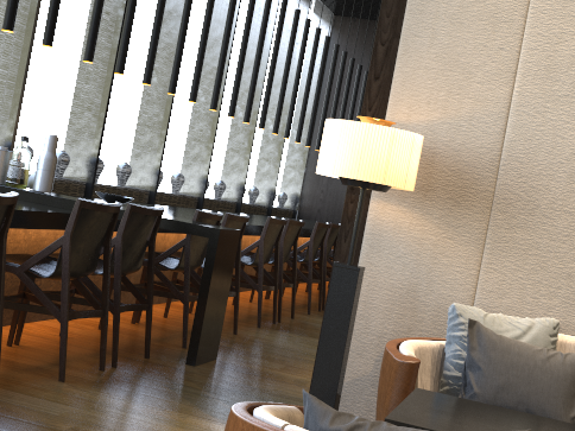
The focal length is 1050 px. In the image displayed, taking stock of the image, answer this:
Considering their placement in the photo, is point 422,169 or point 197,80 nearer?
point 422,169

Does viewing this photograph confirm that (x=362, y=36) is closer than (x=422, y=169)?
No

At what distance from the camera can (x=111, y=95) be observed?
952 centimetres

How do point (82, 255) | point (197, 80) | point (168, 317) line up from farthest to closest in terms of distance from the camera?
point (197, 80)
point (168, 317)
point (82, 255)

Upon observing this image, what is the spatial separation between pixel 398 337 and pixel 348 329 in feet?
1.22

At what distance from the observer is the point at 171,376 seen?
532 centimetres

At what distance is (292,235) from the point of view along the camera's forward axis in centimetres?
855

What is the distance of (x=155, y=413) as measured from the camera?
4.45m

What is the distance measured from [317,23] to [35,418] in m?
13.2

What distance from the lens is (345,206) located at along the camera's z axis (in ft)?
14.0

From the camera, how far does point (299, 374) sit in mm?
6111

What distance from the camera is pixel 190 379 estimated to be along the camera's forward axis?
5.35 meters

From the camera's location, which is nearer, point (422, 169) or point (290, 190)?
point (422, 169)

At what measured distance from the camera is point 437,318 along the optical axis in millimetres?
4172

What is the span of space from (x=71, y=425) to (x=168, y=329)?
289cm

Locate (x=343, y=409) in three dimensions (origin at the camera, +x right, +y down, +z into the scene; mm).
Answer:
(227, 779, 4259)

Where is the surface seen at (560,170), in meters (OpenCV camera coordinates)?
(1.05, -0.17, 4.07)

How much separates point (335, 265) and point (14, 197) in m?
1.27

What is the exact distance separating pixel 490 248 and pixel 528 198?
0.24 metres

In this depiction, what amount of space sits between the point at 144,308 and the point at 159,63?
5.21m

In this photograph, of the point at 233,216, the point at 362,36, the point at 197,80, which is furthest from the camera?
the point at 362,36

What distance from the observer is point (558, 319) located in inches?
160

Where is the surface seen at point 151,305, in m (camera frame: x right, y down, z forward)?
(-0.74, 0.49, 5.70)
